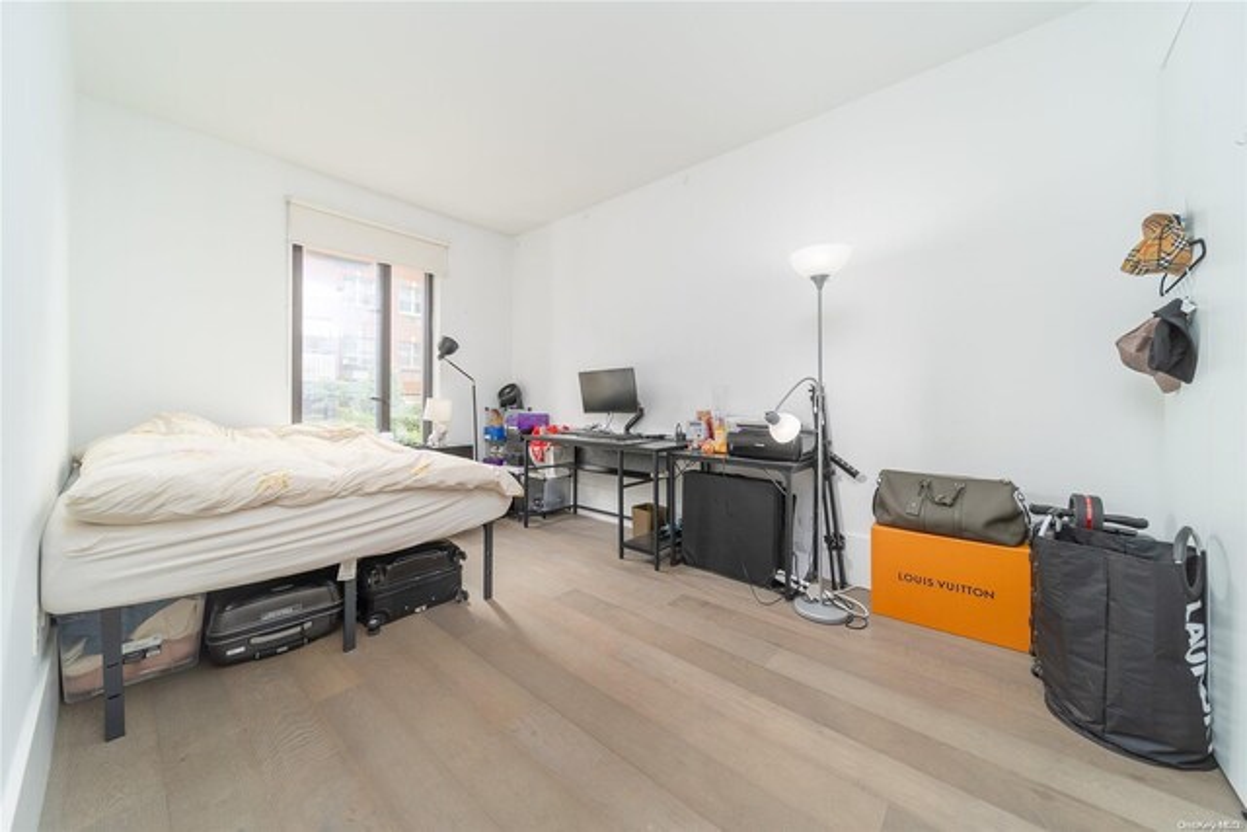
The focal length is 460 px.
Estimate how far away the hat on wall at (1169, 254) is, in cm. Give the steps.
Edge pixels: (1177, 213), (1139, 277)
Actual span ≈ 25.0 cm
Span in the image = √((1177 - 1139)² + (277 - 213)²) = 74 px
Distance = focal length · actual span / span in the image = 460 · 25.0 / 74 = 155.4 cm
